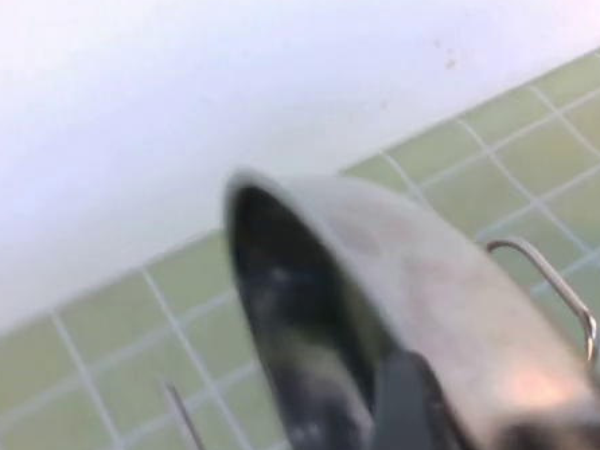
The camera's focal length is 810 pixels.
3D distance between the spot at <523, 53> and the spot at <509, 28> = 30 mm
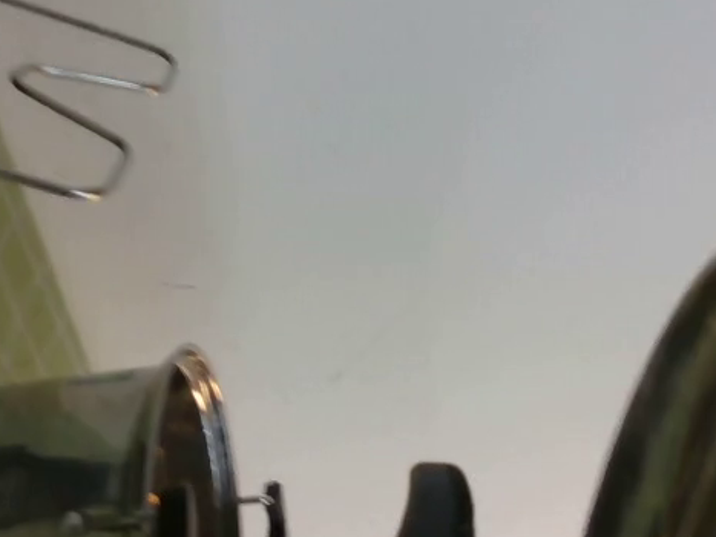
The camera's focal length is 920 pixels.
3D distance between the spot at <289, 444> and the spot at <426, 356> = 134 mm
